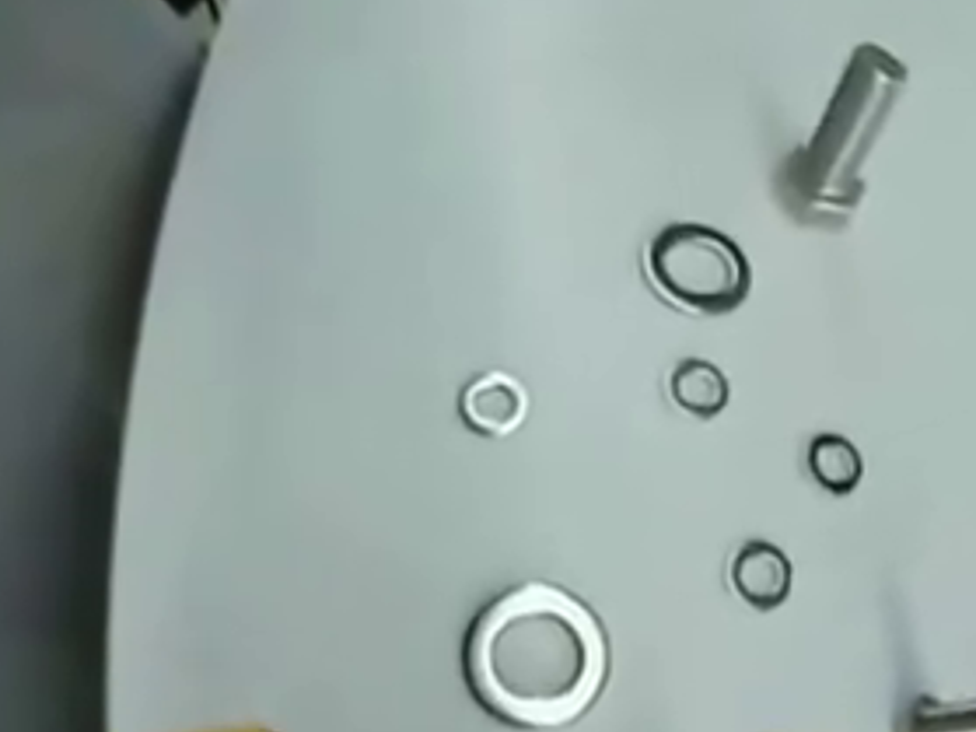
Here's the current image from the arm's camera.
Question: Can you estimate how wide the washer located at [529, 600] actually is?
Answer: 1.4 in

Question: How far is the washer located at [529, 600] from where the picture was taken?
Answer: 7.2 in

